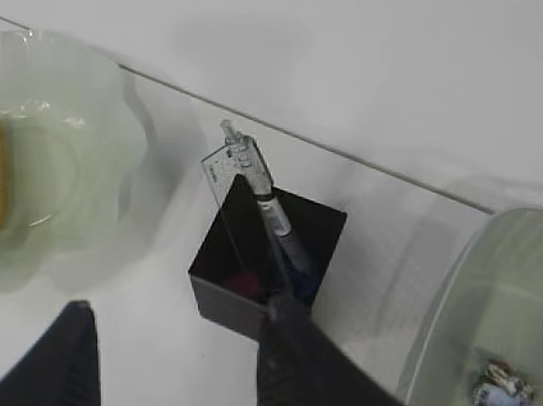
As a shutter curtain closes across the frame starting from the right, which is hidden last, the pen @ (261,187) or the small crumpled scrap @ (498,390)? Answer in JSON. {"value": "the pen"}
To back away from the small crumpled scrap @ (498,390), should the gripper move toward the left or right side of the image? Answer in JSON. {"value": "left"}
